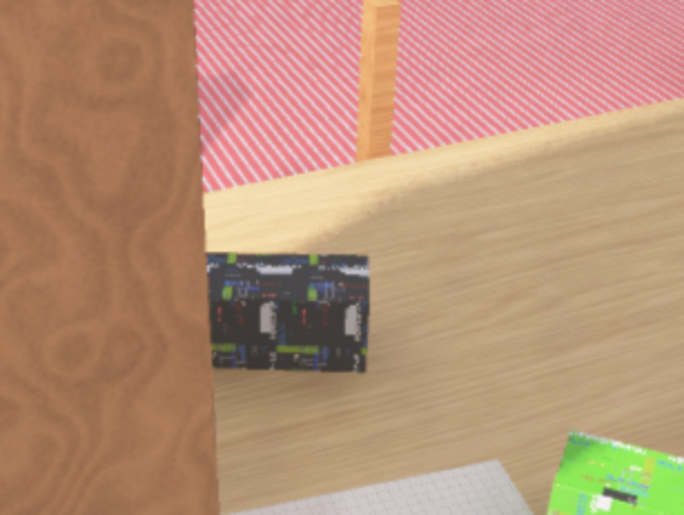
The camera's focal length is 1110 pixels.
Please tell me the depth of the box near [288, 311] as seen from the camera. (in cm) 92.2 cm
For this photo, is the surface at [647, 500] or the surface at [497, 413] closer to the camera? The surface at [647, 500]
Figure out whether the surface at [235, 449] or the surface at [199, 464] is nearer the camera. The surface at [199, 464]
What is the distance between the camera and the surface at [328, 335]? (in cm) 93.6 cm
